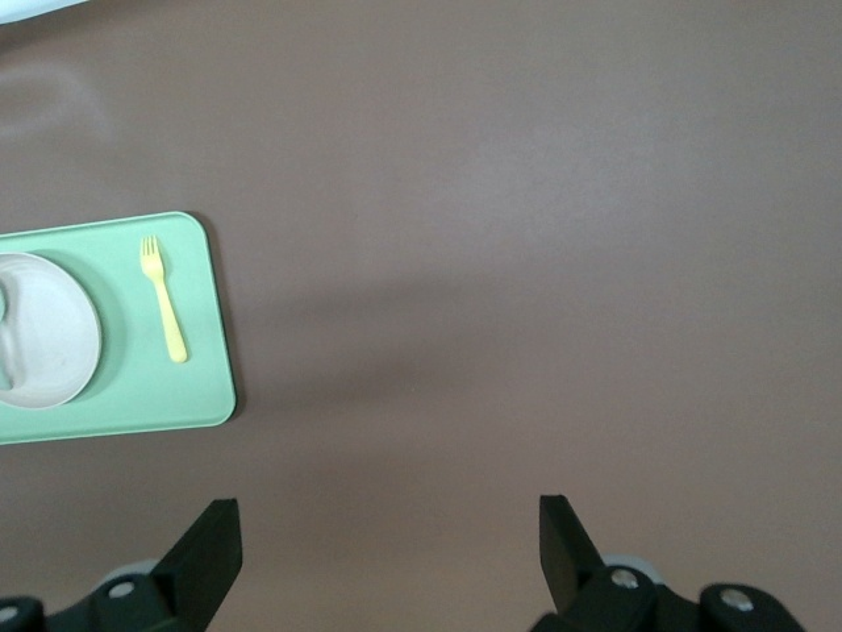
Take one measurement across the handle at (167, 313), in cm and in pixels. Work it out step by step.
Real span ≈ 10.1 cm
Edge pixels: (160, 282), (180, 362)
Apparent span = √((180 − 160)² + (362 − 282)²) = 82 px
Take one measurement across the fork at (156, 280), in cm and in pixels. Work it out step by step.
Real span ≈ 15.6 cm
Edge pixels: (145, 237), (178, 362)
Apparent span = √((178 − 145)² + (362 − 237)²) = 129 px
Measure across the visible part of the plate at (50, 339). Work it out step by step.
Real span ≈ 18.2 cm
Edge pixels: (50, 262), (50, 407)
Apparent span = 407 − 262 = 145 px
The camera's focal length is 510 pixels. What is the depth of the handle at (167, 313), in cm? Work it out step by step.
Distance from the camera = focal length × real span / apparent span = 510 × 10.1 / 82 = 62.8 cm
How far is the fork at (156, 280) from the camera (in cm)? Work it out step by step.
Distance from the camera = focal length × real span / apparent span = 510 × 15.6 / 129 = 61.7 cm
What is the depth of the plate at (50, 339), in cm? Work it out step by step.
Distance from the camera = focal length × real span / apparent span = 510 × 18.2 / 145 = 64.0 cm
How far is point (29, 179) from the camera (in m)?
0.614
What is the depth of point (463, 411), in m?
0.612
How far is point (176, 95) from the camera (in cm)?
58.3
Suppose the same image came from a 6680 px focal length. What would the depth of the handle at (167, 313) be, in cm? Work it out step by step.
Distance from the camera = focal length × real span / apparent span = 6680 × 10.1 / 82 = 822.8 cm
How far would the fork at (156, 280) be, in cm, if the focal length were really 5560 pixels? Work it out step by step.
Distance from the camera = focal length × real span / apparent span = 5560 × 15.6 / 129 = 672.4 cm
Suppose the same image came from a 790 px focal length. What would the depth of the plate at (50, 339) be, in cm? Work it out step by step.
Distance from the camera = focal length × real span / apparent span = 790 × 18.2 / 145 = 99.2 cm
